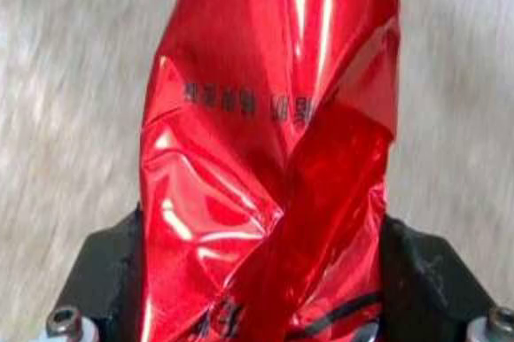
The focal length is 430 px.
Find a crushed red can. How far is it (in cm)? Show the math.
Location: (268, 250)
Edge pixels: (142, 218), (384, 218)
Apparent size = 384 − 142 = 242 px
True size ≈ 6.4 cm
Distance from the camera = focal length × true size ÷ apparent size = 430 × 6.4 ÷ 242 = 11.4 cm
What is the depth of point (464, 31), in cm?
29.1
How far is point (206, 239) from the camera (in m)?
0.109
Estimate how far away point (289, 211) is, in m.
0.108
